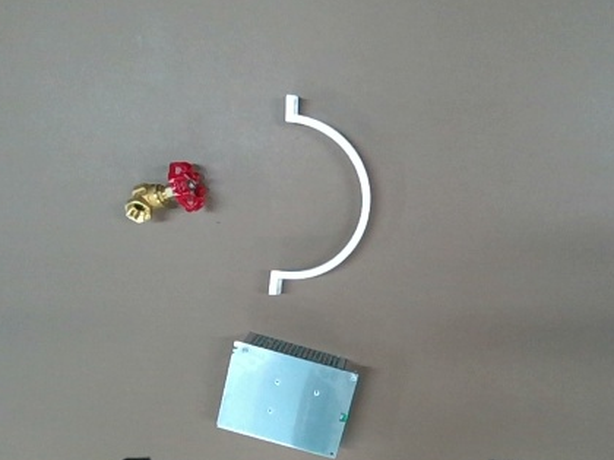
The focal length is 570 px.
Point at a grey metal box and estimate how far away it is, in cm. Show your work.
Location: (287, 392)
Opposite edges: (226, 377), (348, 410)
Size in the image = sqrt((348 - 226)^2 + (410 - 377)^2) = 126 px
Real size: about 12.9 cm
Depth = focal length * real size / size in the image = 570 * 12.9 / 126 = 58.4 cm
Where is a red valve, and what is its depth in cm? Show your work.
Location: (190, 190)
Opposite edges: (177, 163), (199, 209)
Size in the image = sqrt((199 - 177)^2 + (209 - 163)^2) = 51 px
Real size: about 4.8 cm
Depth = focal length * real size / size in the image = 570 * 4.8 / 51 = 53.6 cm
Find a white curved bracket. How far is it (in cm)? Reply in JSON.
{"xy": [278, 275], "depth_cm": 57.1}
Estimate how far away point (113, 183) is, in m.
0.587
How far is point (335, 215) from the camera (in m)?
0.579
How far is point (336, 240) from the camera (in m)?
0.583
